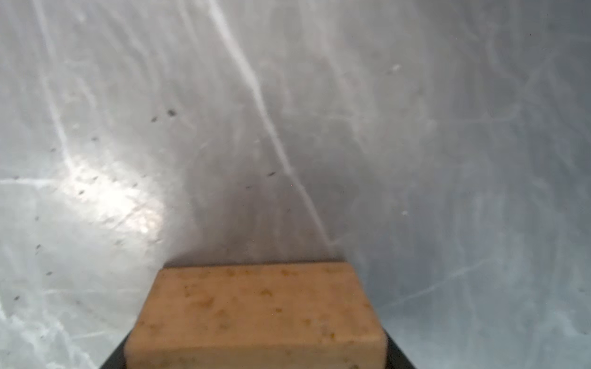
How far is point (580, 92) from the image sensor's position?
10.0 cm

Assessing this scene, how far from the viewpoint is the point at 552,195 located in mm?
109

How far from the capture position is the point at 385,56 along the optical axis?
0.089 meters

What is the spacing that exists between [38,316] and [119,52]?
8.5 centimetres

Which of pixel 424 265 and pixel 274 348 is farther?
pixel 424 265

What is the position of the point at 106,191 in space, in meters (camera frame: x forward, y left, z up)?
(0.089, 0.056, -0.002)

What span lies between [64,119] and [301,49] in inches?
2.71

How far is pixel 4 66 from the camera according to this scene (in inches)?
2.94

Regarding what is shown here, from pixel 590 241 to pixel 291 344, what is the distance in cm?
10.5

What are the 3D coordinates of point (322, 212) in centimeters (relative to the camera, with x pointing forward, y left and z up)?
(10.0, -0.7, -0.8)

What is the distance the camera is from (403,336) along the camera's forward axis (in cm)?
11.8

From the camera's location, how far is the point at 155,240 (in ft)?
0.314

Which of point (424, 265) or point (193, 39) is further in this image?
point (424, 265)

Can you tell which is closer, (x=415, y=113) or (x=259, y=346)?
(x=259, y=346)

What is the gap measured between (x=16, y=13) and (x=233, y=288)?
3.56 inches

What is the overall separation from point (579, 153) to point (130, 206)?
136mm

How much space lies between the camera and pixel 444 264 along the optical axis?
112mm

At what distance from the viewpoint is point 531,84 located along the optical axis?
9.7cm

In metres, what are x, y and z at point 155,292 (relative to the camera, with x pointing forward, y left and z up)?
(0.087, 0.040, -0.028)

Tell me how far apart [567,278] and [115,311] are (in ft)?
0.489

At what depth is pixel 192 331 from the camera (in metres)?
0.077
